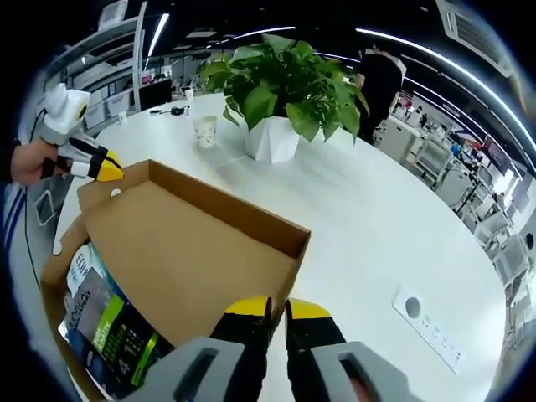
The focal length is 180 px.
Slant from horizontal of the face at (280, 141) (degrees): 82
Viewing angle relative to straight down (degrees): 47
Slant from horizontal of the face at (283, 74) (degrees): 84
